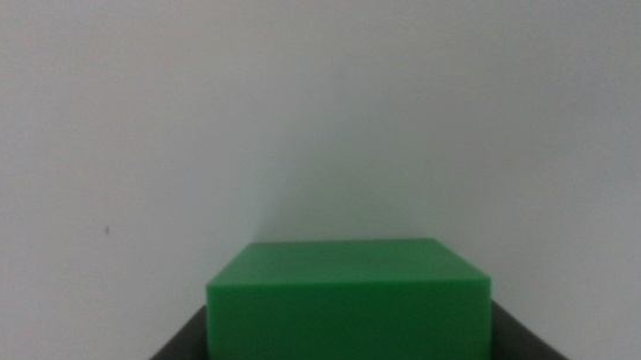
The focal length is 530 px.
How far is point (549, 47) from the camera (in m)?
0.152
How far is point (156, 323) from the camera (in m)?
0.150
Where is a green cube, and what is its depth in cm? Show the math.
Location: (349, 321)
Endpoints: (208, 330), (490, 330)
Span in the image = 490 - 208 = 282 px
True span ≈ 5.2 cm
Depth = focal length × true span / span in the image = 530 × 5.2 / 282 = 9.8 cm
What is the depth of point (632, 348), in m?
0.156
